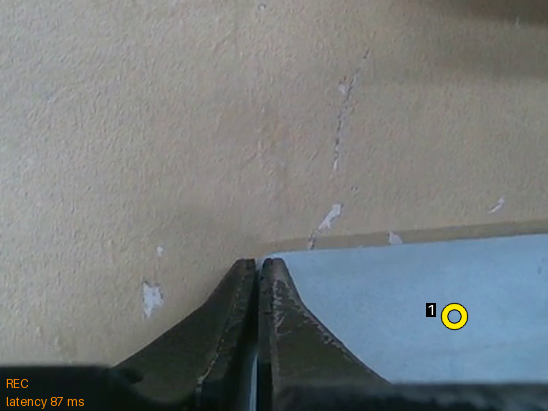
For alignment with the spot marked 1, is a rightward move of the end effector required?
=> yes
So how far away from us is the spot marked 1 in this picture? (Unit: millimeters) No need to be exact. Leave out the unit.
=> 171
